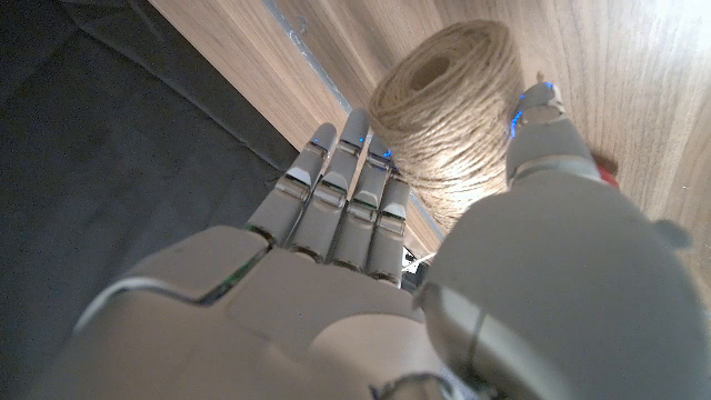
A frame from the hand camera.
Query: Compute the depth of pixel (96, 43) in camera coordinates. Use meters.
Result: Looks like 0.39m.
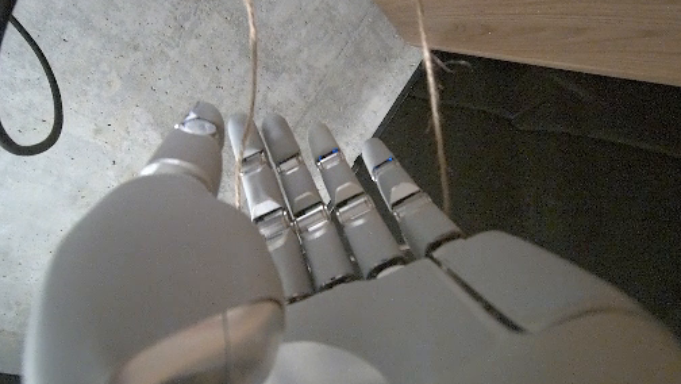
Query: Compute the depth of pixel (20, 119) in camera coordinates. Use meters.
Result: Looks like 0.62m.
